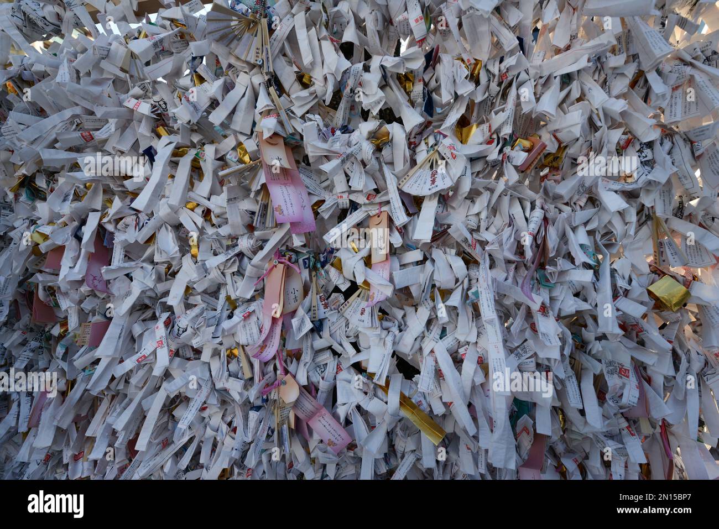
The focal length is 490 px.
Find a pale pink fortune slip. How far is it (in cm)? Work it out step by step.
Pixel: (321, 422)
Endpoints: (297, 397), (344, 446)
Apparent size = sqrt((344 - 297)^2 + (446 - 397)^2) = 68 px
Physical size: about 12.0 cm
Depth = focal length * physical size / apparent size = 490 * 12.0 / 68 = 86.5 cm
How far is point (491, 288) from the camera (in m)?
0.80
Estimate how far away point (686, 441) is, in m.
0.88
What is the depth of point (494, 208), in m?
0.84
